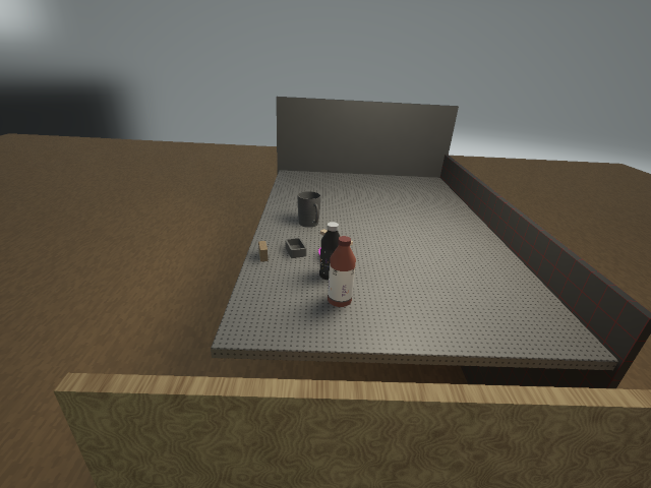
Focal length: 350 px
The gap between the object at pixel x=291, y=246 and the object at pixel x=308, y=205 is 0.131 m.
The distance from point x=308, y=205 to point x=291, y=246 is 0.183 m.
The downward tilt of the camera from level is 28 deg.
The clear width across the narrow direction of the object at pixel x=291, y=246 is 0.041 m.
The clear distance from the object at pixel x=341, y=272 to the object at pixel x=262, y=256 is 0.243 m.
